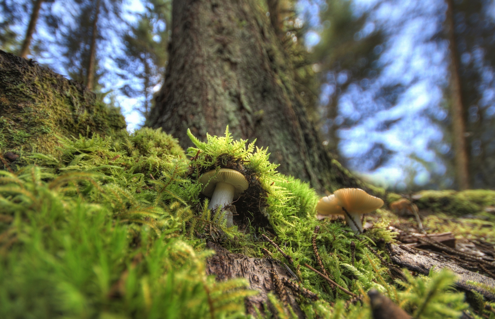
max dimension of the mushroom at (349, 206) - 66mm
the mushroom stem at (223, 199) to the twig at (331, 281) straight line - 105mm
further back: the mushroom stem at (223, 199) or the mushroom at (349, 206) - The mushroom
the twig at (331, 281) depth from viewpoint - 176mm
